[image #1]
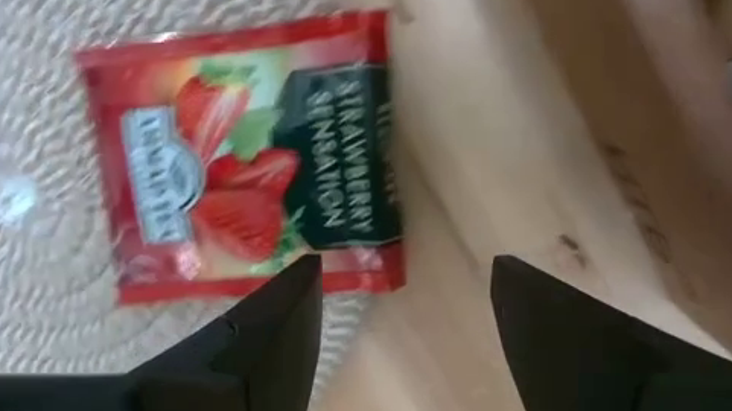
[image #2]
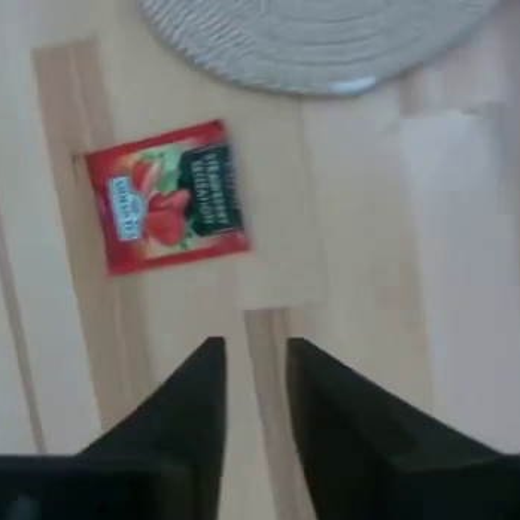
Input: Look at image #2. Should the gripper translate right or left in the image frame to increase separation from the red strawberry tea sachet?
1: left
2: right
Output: 2
